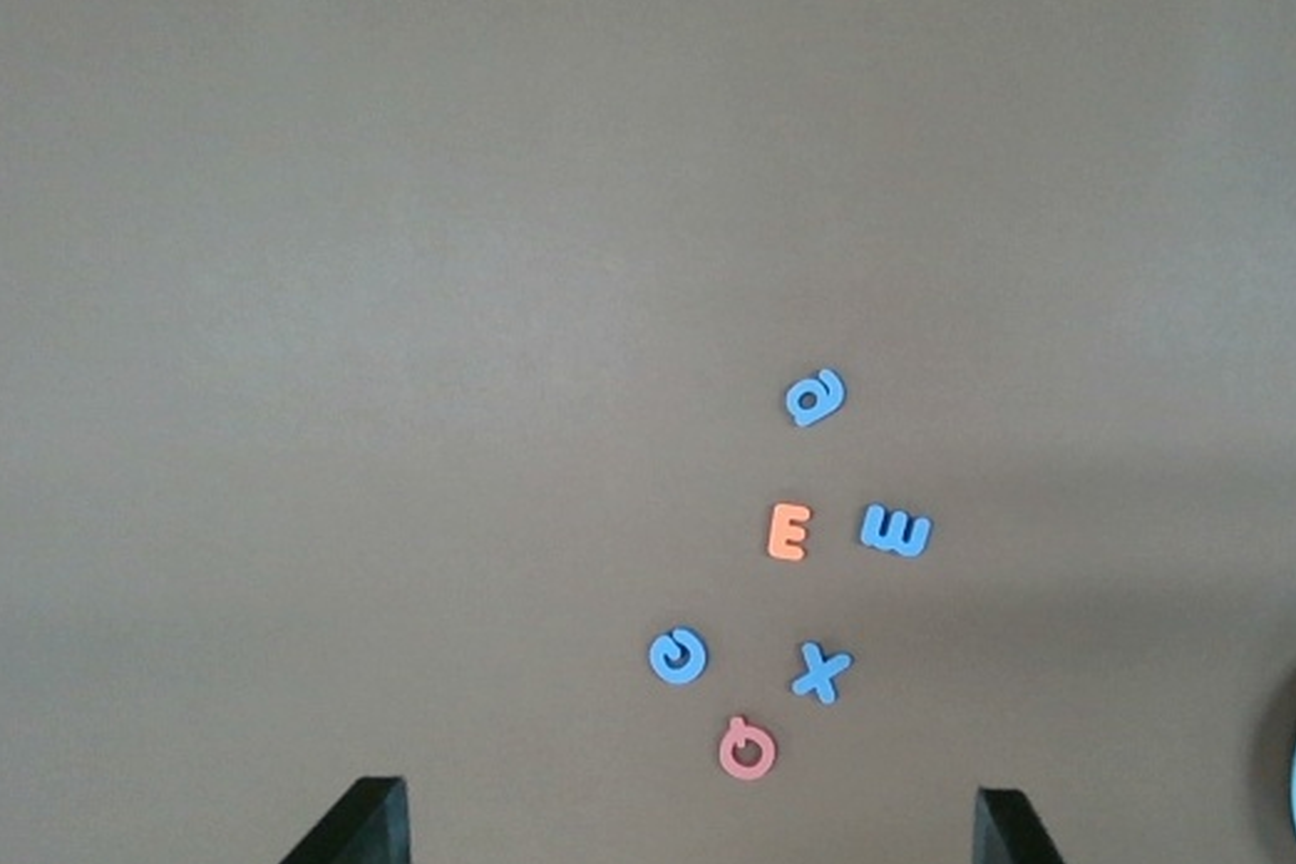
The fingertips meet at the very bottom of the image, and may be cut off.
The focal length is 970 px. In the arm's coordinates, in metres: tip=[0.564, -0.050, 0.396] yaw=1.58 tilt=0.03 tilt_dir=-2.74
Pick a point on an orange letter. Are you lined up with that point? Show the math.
Orange letter: pixel (785, 535)
Going straight down, the gripper lands at: (745, 536)
Error right in the picture: about 0.023 m
Error up in the picture: about 0.002 m
Picture right, in the arm's axes = (cos(yaw), sin(yaw)) = (cos(1.58), sin(1.58)) = (-0.009, 1.000)
Picture up, in the arm's axes = (-sin(yaw), cos(yaw)) = (-1.000, -0.009)
Move = error right * picture right + error up * picture up = 0.023 * (-0.009, 1.000) + 0.002 * (-1.000, -0.009) = (-0.002, 0.023) m
New position = tip + move = (0.564, -0.050) + (-0.002, 0.023) = (0.562, -0.027) m
Distance to move = sqrt((-0.002)^2 + 0.023^2) = 0.023 m
Lined up (within 0.02 m)? 0.023 >= 0.02, so no
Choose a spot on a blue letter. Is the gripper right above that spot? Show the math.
Blue letter: pixel (890, 532)
Going straight down, the gripper lands at: (745, 536)
Error right in the picture: about 0.084 m
Error up in the picture: about 0.001 m
Picture right, in the arm's axes = (cos(yaw), sin(yaw)) = (cos(1.58), sin(1.58)) = (-0.009, 1.000)
Picture up, in the arm's axes = (-sin(yaw), cos(yaw)) = (-1.000, -0.009)
Move = error right * picture right + error up * picture up = 0.084 * (-0.009, 1.000) + 0.001 * (-1.000, -0.009) = (-0.002, 0.084) m
New position = tip + move = (0.564, -0.050) + (-0.002, 0.084) = (0.562, 0.034) m
Distance to move = sqrt((-0.002)^2 + 0.084^2) = 0.084 m
Lined up (within 0.02 m)? 0.084 >= 0.02, so no
